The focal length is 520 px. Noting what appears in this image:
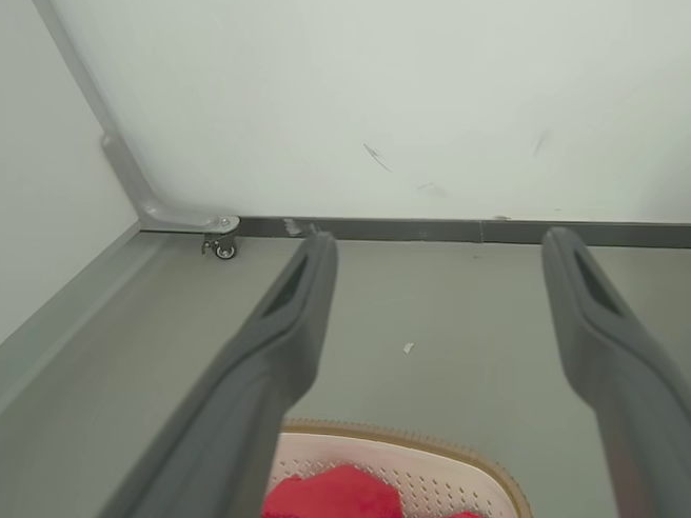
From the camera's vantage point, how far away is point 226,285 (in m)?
0.94

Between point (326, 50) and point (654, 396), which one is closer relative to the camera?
point (654, 396)

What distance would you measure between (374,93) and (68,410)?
634mm

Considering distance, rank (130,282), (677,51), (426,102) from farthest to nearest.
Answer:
1. (130,282)
2. (426,102)
3. (677,51)

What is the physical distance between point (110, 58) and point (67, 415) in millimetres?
545

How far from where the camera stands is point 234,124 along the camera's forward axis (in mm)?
859

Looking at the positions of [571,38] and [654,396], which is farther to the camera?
[571,38]

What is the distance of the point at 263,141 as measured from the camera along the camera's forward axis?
861 millimetres

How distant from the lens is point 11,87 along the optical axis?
793 millimetres

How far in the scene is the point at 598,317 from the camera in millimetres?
79

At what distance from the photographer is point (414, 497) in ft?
1.61

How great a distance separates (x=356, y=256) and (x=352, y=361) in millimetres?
225

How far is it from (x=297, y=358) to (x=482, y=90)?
2.157 ft

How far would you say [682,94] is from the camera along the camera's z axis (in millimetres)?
575

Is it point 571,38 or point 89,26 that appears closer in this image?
point 571,38

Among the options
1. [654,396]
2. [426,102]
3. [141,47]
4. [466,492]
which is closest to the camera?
[654,396]

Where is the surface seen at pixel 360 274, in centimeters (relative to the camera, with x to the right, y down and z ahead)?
(2.7, 2.4, 86.3)

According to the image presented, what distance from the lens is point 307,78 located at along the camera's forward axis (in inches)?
29.72

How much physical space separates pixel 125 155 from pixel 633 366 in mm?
1007

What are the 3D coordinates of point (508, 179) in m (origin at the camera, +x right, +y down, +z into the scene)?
(0.240, -0.117, 0.742)

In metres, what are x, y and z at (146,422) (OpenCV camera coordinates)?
(-0.264, 0.220, 0.751)

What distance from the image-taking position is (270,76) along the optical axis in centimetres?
77.5

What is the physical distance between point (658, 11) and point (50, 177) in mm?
880
